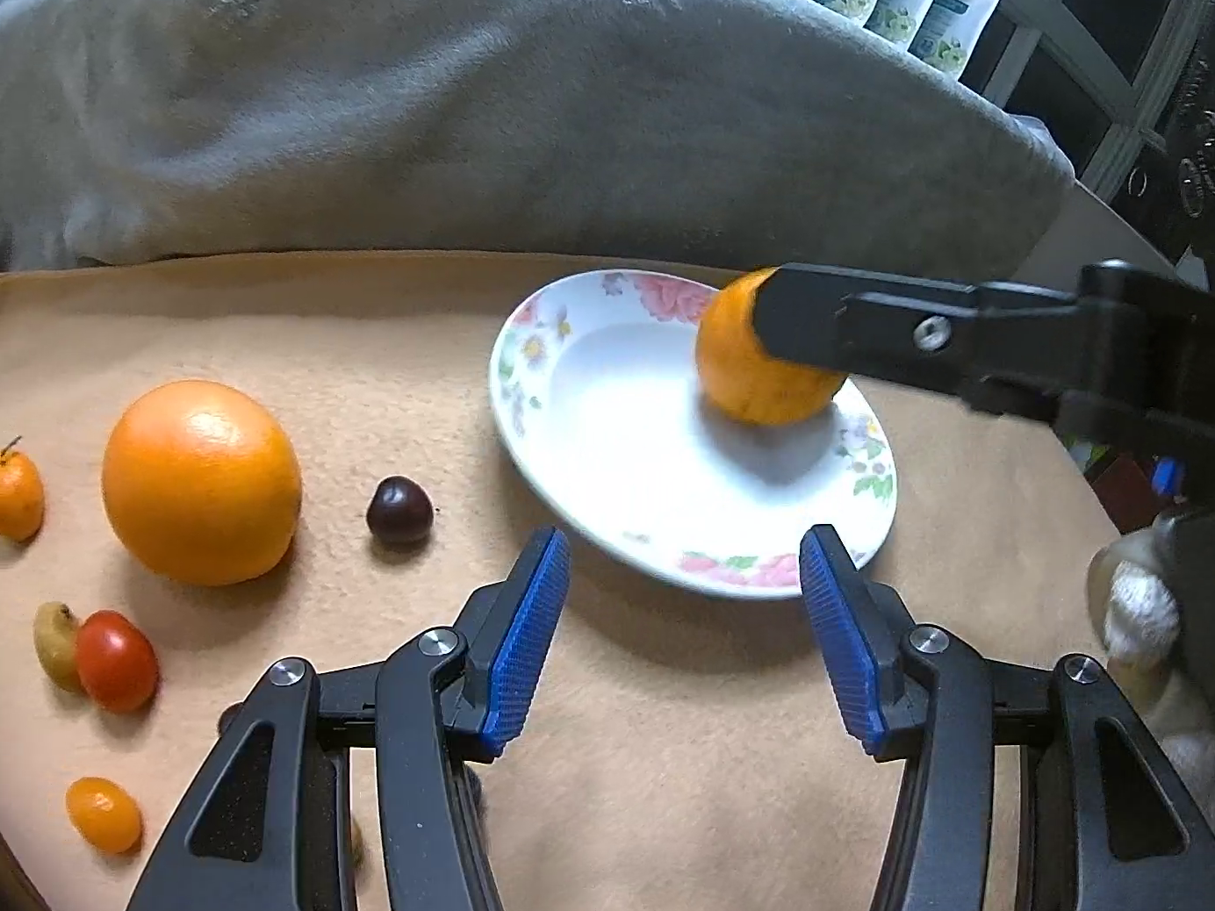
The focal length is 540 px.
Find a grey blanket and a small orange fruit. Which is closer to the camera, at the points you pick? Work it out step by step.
Grey blanket: at (442, 70), depth ≈ 17.6 cm
Small orange fruit: at (753, 387), depth ≈ 21.8 cm
Depths: 17.6 < 21.8
Answer: grey blanket
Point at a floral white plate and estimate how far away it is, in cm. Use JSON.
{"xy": [602, 414], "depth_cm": 22.6}
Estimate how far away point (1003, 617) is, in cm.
22.3
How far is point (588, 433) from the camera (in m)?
0.216
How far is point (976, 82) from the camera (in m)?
0.973
